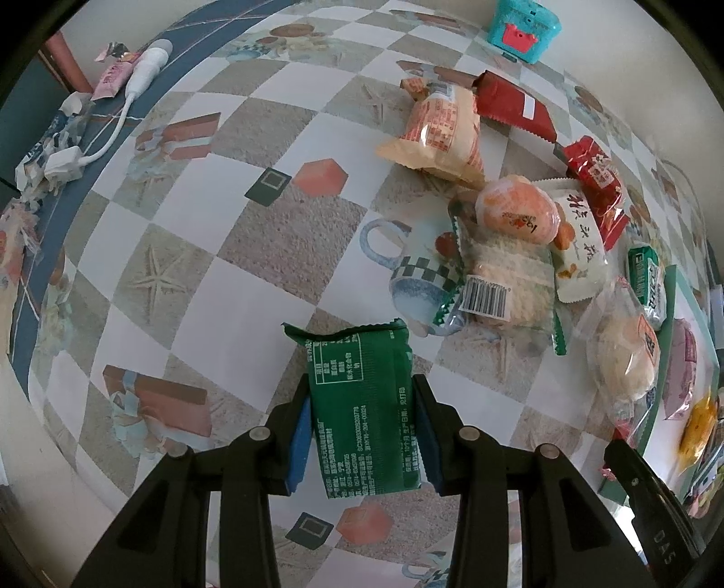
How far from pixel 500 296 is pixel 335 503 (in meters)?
0.14

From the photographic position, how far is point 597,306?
0.15 metres

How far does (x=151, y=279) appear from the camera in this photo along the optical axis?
137mm

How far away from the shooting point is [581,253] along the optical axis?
13.6 centimetres

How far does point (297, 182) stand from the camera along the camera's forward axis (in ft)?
0.49

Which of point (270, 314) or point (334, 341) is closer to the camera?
point (334, 341)

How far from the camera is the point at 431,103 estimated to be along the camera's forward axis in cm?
12.2

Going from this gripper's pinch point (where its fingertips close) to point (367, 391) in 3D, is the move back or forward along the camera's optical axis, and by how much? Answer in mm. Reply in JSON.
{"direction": "back", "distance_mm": 27}

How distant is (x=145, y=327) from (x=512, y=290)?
210mm

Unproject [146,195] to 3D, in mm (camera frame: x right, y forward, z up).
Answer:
(-156, 145, 84)

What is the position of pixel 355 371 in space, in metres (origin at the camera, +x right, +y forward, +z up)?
(-0.002, 0.105, -0.023)

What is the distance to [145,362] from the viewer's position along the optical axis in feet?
0.43

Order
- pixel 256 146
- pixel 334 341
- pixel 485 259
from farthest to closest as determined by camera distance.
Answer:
pixel 256 146 → pixel 485 259 → pixel 334 341

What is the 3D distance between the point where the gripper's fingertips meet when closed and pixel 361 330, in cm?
3.4

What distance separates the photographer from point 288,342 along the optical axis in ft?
0.45

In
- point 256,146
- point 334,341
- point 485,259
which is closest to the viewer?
point 334,341

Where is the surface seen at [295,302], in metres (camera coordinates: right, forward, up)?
(-0.034, 0.140, 0.004)

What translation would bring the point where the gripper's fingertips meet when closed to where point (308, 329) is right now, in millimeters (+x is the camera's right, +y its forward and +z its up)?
(-26, 8, 25)

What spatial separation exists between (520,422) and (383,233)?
0.14 meters

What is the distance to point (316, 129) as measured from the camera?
157 mm

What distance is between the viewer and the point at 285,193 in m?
0.15

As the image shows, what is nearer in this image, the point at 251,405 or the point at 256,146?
the point at 251,405

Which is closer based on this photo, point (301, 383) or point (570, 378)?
point (301, 383)

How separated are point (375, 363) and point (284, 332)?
5.6cm

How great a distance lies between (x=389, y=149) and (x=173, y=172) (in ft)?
0.50

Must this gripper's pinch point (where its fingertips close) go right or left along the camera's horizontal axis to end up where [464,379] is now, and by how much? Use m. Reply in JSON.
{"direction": "right", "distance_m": 0.056}

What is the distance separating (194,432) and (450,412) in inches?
5.32
